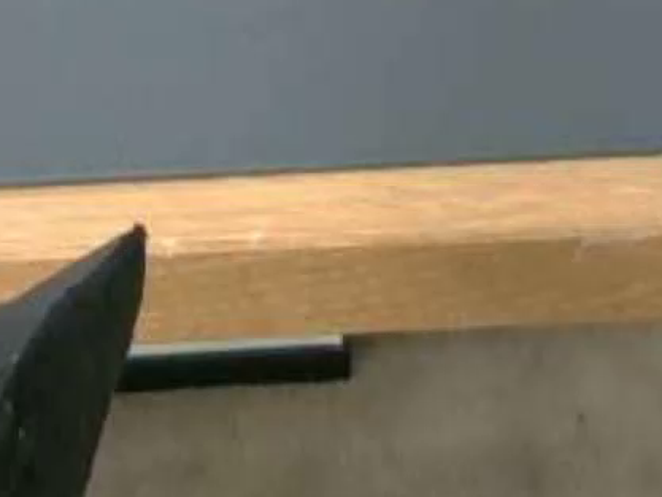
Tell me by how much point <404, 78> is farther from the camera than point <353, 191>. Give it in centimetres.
2.9 cm

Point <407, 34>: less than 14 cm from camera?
no

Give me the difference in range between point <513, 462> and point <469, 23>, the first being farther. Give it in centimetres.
78.2 cm

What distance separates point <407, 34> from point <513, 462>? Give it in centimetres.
85.9 cm

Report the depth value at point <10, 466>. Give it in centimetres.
9.1 cm

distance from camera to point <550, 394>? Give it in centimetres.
108.4 cm

